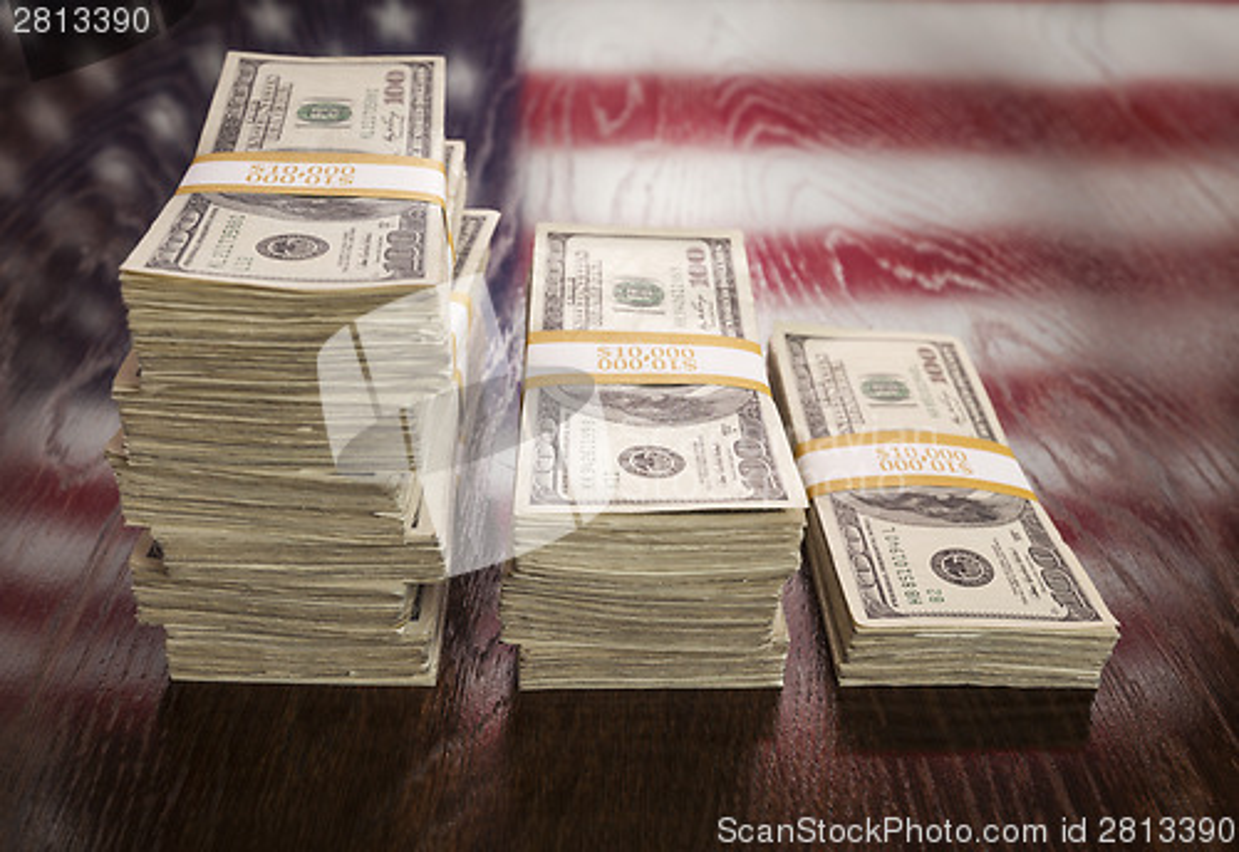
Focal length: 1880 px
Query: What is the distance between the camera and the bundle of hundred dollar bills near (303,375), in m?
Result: 0.442 m
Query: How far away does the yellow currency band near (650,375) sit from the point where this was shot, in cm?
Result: 50.7 cm
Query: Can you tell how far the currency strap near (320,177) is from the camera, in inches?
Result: 19.4 in
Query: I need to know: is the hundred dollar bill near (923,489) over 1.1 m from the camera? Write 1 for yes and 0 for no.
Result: 0
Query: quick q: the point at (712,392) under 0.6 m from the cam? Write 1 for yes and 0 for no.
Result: 1
